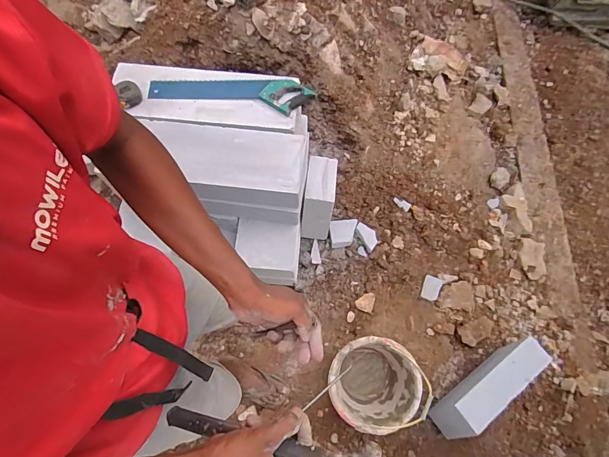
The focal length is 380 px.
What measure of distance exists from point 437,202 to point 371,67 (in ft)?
2.102

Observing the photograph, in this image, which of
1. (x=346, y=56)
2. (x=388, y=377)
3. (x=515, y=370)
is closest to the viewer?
(x=515, y=370)

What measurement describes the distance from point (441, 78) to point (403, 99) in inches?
9.51

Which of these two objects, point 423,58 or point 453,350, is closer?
point 453,350

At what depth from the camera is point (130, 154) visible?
0.437m

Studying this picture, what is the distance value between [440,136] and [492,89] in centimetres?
51.6

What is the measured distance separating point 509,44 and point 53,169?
2.484 m

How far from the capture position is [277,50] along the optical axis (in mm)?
1357

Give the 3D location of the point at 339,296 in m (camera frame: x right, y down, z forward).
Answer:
(0.132, 0.255, 1.414)

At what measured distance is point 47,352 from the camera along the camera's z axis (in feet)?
0.881

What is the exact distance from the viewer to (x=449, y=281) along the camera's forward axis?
1.519 metres

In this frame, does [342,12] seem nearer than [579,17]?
Yes

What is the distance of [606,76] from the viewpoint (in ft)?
6.622

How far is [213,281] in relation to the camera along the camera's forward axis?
0.503 meters

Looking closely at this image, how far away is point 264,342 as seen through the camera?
1386 millimetres

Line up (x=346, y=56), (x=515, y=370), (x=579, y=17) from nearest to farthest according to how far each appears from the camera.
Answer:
(x=515, y=370) → (x=346, y=56) → (x=579, y=17)

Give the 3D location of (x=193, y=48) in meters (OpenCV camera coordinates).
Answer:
(-0.401, -0.652, 1.369)

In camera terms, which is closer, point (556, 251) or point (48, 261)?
point (48, 261)

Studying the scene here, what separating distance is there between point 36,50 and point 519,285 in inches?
69.38

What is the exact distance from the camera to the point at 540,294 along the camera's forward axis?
1594 mm

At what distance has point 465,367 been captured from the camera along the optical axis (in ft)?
4.536

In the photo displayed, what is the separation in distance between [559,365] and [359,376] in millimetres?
801

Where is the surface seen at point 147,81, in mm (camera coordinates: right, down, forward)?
(-479, -450, 1159)
